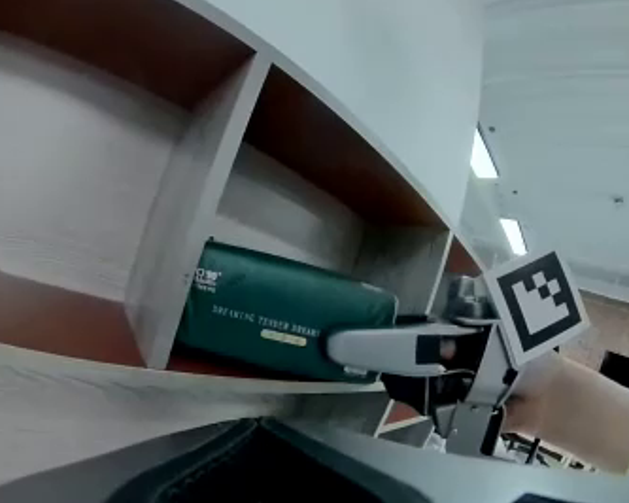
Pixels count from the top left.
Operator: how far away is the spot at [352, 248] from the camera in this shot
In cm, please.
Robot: 44.5 centimeters
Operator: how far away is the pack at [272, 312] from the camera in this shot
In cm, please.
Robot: 18.6 centimeters
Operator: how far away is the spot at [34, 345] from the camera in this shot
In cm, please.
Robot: 9.6 centimeters
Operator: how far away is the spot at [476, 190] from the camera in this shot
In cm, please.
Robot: 291.2 centimeters
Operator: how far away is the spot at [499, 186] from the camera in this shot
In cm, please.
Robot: 281.3 centimeters
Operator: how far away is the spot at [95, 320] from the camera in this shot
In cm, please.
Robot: 16.1 centimeters
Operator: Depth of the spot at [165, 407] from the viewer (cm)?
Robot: 26.6 centimeters
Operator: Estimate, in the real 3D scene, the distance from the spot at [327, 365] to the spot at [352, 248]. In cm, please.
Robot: 26.6 centimeters
